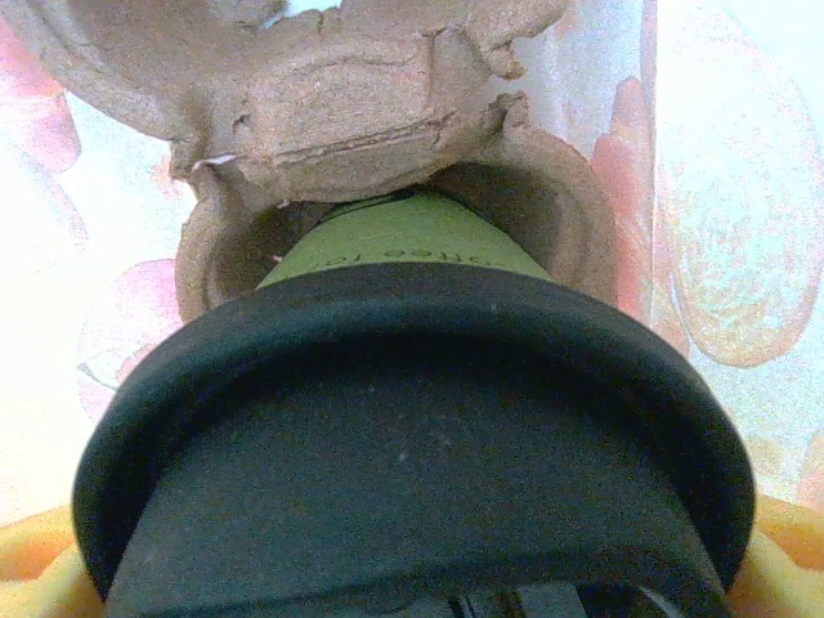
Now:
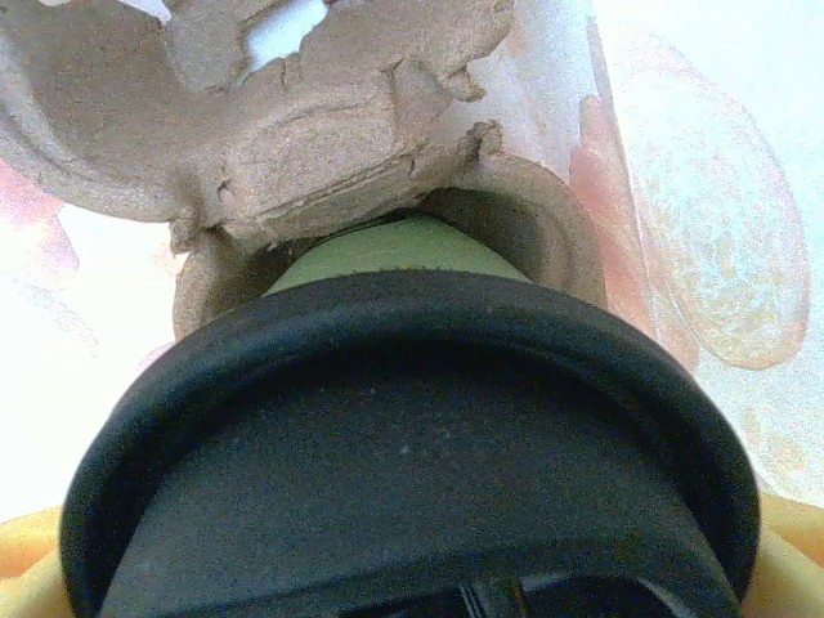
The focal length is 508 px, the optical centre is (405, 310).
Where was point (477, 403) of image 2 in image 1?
on the gripper
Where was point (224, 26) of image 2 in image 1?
out of view
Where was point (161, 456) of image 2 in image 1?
on the gripper
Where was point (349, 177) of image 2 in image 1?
moved
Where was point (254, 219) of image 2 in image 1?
moved
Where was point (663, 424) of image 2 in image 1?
on the gripper
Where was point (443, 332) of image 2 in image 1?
moved
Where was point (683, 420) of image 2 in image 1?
on the gripper
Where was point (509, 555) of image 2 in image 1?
on the gripper
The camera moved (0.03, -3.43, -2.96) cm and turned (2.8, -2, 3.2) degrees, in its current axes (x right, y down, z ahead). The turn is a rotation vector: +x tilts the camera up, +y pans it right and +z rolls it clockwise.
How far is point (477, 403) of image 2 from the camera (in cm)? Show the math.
Same point in image 1: it moves with the camera, so can't triangulate
Depth ~ 5.8 cm
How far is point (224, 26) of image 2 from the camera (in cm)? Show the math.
Same point in image 1: out of view, so can't triangulate
Depth ~ 13.0 cm
